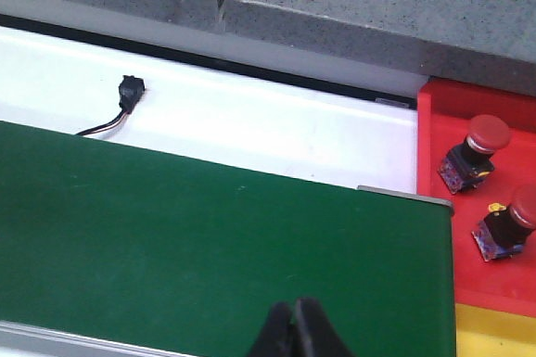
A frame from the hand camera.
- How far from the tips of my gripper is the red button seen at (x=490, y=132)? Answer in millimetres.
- The fingertips are 339 mm from the red button seen at (x=490, y=132).
